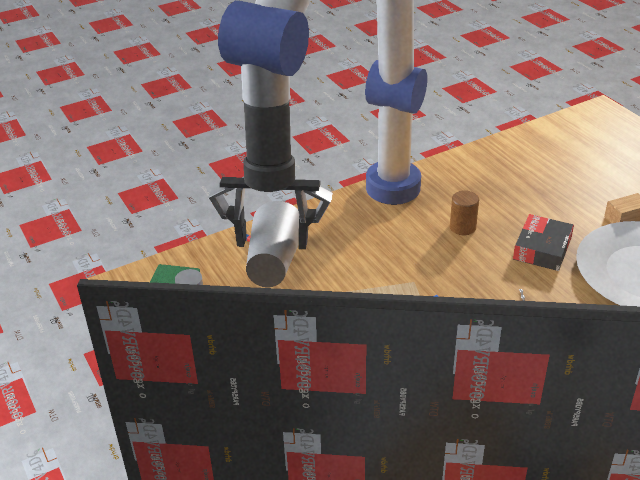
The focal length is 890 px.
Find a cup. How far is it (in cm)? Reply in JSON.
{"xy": [272, 243], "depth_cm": 106.5}
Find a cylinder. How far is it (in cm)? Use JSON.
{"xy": [464, 212], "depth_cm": 137.1}
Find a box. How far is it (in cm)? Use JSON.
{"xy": [543, 242], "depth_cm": 133.8}
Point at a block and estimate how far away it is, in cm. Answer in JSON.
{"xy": [623, 209], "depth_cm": 139.0}
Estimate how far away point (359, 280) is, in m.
1.325
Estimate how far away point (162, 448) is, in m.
0.819
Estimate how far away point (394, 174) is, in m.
1.448
